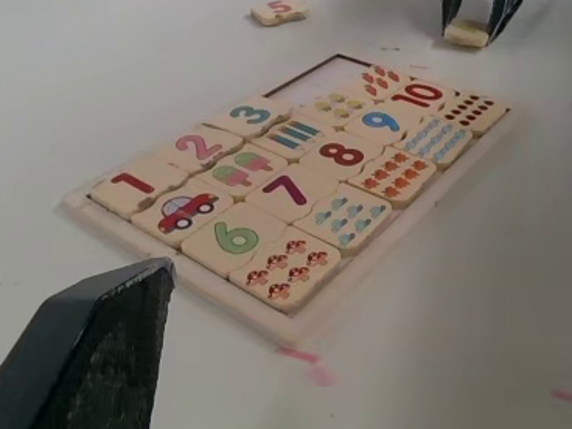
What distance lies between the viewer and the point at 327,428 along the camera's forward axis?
181 millimetres

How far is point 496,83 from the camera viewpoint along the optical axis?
1.146 feet

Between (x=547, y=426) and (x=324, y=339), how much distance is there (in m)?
0.074

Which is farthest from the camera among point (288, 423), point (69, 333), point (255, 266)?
point (255, 266)

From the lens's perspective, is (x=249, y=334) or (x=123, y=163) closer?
(x=249, y=334)

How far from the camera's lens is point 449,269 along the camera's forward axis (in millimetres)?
231

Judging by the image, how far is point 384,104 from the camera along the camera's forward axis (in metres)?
0.322

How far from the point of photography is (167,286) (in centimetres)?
9.4

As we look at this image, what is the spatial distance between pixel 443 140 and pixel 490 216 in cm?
5.4

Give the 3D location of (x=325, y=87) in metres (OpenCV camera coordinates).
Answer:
(0.023, -0.072, 0.346)

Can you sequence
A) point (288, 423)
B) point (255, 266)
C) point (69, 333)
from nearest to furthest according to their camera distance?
point (69, 333) → point (288, 423) → point (255, 266)

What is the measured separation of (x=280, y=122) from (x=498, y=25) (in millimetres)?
178

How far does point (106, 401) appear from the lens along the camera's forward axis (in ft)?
0.242

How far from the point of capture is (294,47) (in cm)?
39.2

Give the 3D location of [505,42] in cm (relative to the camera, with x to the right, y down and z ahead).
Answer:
(14.4, -11.2, 39.1)

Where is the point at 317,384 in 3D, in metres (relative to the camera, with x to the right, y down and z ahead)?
(0.010, 0.053, 0.193)

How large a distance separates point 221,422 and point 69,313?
122 millimetres

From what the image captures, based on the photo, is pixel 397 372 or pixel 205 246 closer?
pixel 397 372

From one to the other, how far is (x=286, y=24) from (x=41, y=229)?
0.239 meters

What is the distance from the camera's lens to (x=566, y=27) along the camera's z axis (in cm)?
41.0

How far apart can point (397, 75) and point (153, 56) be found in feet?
0.494

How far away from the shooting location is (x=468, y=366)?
0.641ft

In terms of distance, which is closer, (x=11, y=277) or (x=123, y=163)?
(x=11, y=277)
